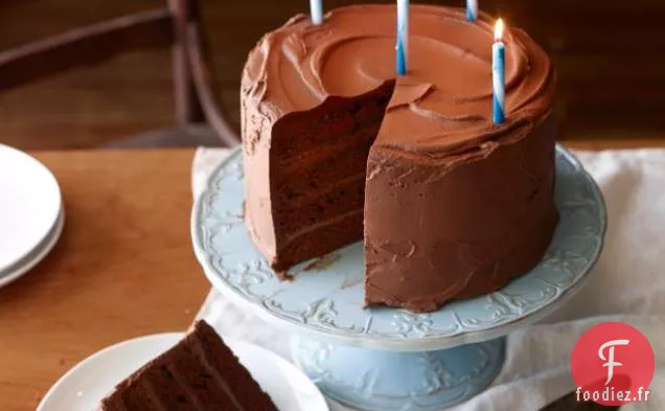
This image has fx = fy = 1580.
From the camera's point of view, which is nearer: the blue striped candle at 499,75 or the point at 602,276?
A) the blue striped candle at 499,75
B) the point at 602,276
A)
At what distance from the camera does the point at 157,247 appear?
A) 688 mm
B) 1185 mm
B)
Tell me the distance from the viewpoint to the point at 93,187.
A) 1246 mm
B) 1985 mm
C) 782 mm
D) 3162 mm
A)
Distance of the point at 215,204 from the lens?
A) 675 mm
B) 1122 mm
B)
